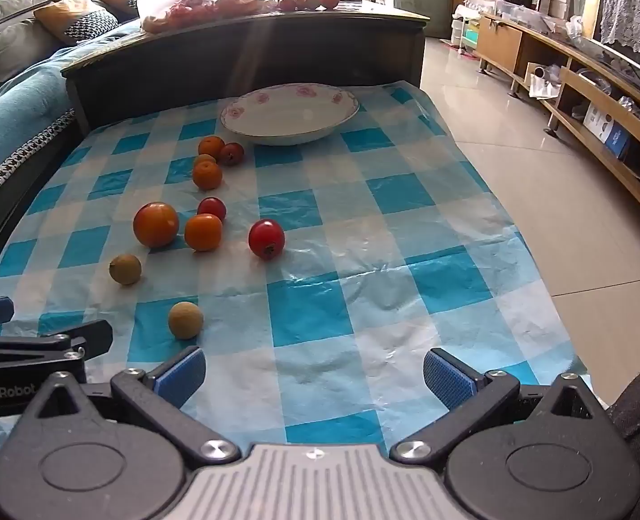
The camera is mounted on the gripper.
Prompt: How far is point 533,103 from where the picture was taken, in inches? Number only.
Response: 48.5

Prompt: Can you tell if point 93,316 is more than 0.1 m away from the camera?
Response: Yes.

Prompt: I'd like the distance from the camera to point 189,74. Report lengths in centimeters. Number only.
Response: 45.3

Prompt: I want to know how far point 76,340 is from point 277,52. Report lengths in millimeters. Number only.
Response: 489

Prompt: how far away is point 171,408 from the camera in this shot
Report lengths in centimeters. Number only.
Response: 6.6

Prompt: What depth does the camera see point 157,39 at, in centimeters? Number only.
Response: 38.8

